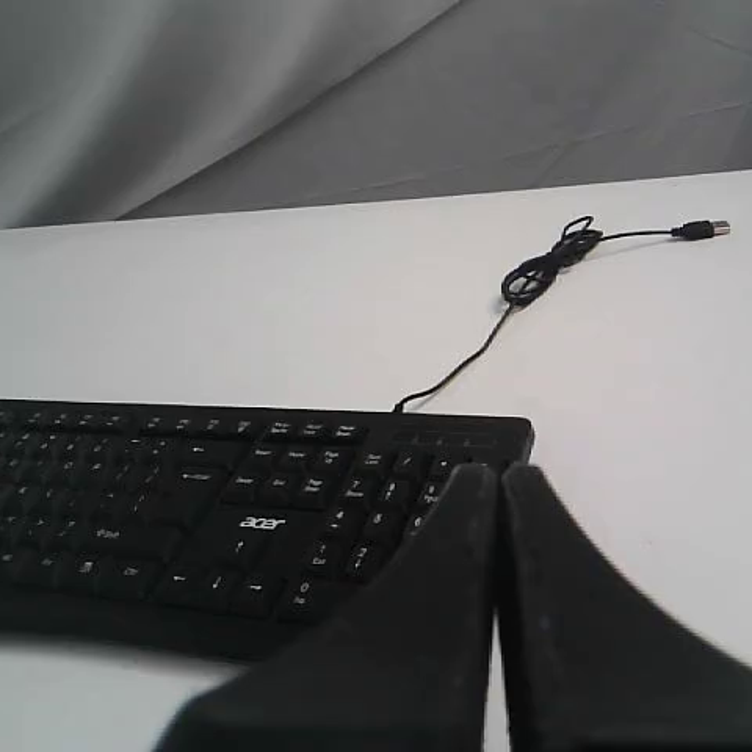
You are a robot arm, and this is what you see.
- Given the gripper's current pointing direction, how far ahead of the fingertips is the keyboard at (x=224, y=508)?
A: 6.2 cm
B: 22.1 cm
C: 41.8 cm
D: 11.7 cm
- B
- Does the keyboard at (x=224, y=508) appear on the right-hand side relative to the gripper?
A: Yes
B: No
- B
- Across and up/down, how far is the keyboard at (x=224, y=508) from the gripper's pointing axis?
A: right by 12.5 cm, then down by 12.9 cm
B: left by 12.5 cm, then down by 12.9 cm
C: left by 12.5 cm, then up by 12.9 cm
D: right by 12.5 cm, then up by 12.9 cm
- B
